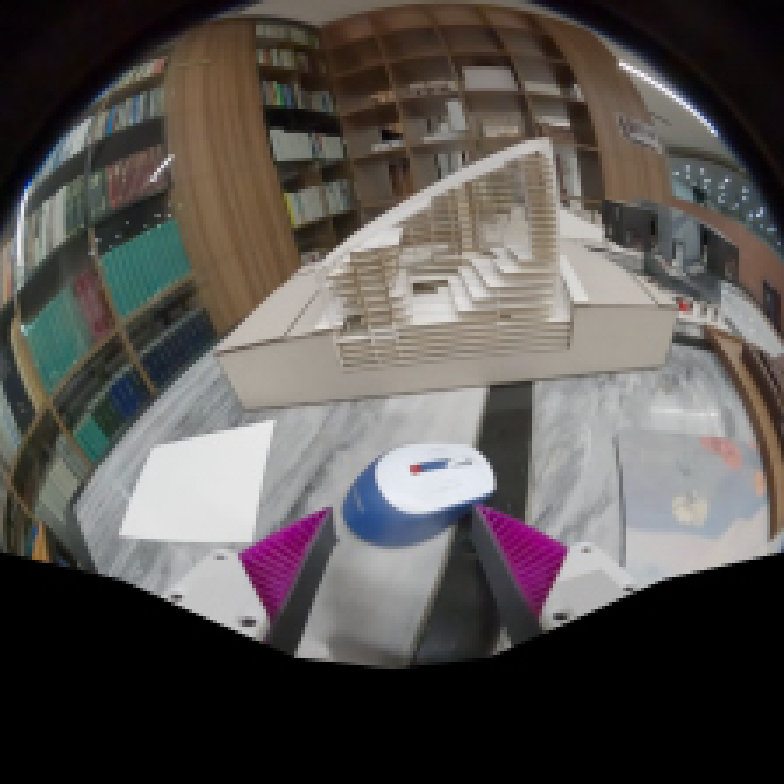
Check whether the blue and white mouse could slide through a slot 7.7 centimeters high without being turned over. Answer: Yes
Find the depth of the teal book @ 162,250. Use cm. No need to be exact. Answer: 94 centimeters from the camera.
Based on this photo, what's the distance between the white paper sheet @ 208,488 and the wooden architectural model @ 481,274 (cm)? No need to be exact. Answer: About 34 centimeters, straight-line.
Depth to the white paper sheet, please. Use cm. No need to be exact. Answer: That's 26 centimeters.
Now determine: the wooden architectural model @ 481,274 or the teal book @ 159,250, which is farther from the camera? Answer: The teal book, it's more distant.
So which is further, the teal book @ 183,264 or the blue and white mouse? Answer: I think the teal book.
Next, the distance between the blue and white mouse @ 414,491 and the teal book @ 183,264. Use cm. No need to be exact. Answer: It comes to 145 centimeters.
